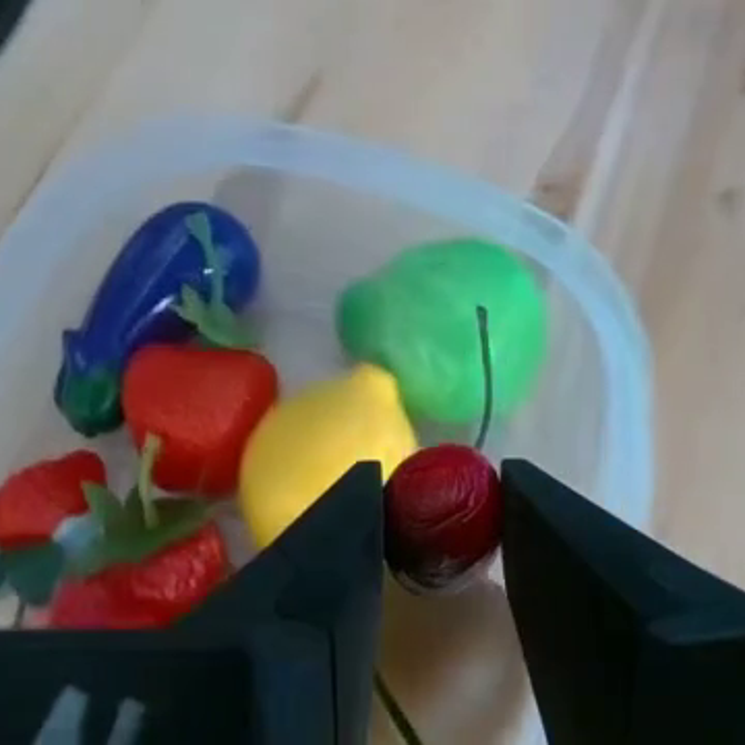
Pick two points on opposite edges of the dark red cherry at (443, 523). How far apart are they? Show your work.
True size ≈ 2.1 cm
Endpoints: (443, 443), (443, 588)
Size in the image = 588 - 443 = 145 px
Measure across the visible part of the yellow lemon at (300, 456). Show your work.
True size ≈ 4.4 cm
Endpoints: (237, 493), (400, 400)
Size in the image = √((400 - 237)² + (493 - 400)²) = 188 px
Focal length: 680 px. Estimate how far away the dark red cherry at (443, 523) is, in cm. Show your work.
Distance from the camera = focal length · true size / size in the image = 680 · 2.1 / 145 = 9.8 cm
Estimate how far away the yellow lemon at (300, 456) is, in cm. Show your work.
Distance from the camera = focal length · true size / size in the image = 680 · 4.4 / 188 = 15.9 cm
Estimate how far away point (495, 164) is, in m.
0.236
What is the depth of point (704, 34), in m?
0.260
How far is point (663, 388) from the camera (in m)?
0.212
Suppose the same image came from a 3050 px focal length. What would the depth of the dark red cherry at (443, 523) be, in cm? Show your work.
Distance from the camera = focal length · true size / size in the image = 3050 · 2.1 / 145 = 44.2 cm
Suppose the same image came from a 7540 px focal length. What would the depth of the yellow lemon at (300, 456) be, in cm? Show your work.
Distance from the camera = focal length · true size / size in the image = 7540 · 4.4 / 188 = 176.5 cm
